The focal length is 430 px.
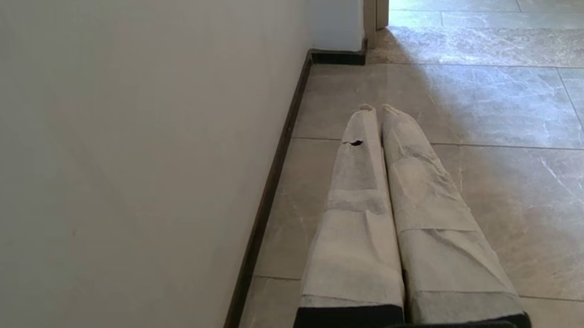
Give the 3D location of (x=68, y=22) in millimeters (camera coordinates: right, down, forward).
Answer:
(-192, -123, 390)

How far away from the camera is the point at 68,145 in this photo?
0.40m

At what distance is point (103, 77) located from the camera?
44.0cm

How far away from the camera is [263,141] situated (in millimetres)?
967

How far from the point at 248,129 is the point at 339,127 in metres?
0.38

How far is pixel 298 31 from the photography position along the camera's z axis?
1228 millimetres

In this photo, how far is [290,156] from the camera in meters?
1.11

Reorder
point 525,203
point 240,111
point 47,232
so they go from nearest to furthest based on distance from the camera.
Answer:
point 47,232, point 240,111, point 525,203

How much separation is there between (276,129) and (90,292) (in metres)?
0.67

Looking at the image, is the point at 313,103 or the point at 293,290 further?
the point at 313,103

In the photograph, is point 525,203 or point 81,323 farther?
point 525,203

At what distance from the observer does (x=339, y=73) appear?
53.00 inches

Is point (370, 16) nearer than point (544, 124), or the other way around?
point (544, 124)

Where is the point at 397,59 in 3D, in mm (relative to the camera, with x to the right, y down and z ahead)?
(344, -340, 1366)

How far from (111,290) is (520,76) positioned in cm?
122.0

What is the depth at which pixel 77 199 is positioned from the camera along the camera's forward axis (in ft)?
1.37

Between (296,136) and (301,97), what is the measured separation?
16.1 centimetres

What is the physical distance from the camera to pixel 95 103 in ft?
1.42

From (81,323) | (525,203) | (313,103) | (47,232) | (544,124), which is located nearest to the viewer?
(47,232)

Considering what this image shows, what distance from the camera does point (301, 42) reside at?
4.112 feet

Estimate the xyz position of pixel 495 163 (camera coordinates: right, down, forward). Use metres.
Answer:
(0.495, 0.000, 1.004)

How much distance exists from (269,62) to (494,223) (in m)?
0.61

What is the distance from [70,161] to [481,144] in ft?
3.08
